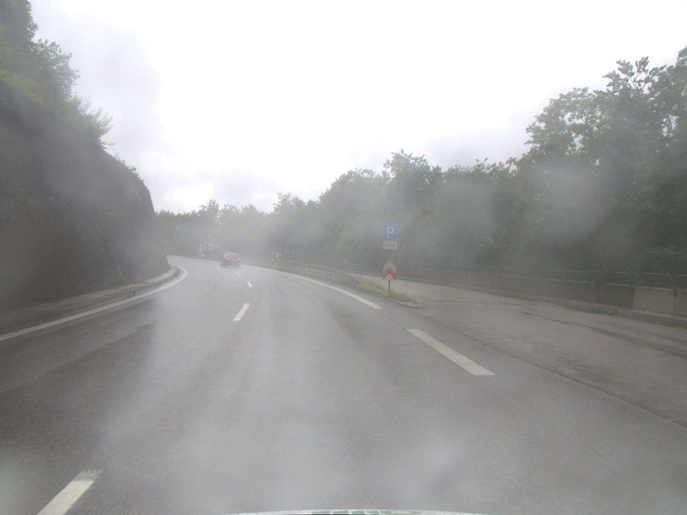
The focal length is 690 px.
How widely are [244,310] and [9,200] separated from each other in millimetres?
6787

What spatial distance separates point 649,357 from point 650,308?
11.3 meters

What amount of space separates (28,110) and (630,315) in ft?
64.5

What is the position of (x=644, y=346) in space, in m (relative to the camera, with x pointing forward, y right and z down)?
(12.69, 5.46, 1.53)

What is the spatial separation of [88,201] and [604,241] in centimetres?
2665

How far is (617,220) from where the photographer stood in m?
34.8

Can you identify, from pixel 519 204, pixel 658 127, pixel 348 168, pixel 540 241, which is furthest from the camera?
pixel 519 204

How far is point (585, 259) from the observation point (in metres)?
37.0

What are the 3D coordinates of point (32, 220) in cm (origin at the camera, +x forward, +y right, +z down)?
(1934, -874, -98)

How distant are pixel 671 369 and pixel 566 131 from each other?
168 feet

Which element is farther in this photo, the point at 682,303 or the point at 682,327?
the point at 682,303

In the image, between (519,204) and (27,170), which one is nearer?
(27,170)

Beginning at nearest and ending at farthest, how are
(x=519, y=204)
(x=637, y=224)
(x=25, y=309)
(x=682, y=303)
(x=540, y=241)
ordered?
(x=25, y=309) → (x=682, y=303) → (x=637, y=224) → (x=540, y=241) → (x=519, y=204)

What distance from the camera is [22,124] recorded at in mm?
20636

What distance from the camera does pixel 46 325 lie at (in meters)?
15.2

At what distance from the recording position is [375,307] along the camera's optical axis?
26.8 m

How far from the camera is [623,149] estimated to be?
4004 cm

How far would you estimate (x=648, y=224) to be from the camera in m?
29.6

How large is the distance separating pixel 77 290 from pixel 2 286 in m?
5.70

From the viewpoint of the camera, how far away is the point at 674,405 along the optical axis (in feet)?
24.3

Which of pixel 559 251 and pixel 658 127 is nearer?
pixel 559 251

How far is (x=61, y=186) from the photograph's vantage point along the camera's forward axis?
23.2 m

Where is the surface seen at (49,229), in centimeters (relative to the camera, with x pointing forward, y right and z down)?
(2084, -890, -80)
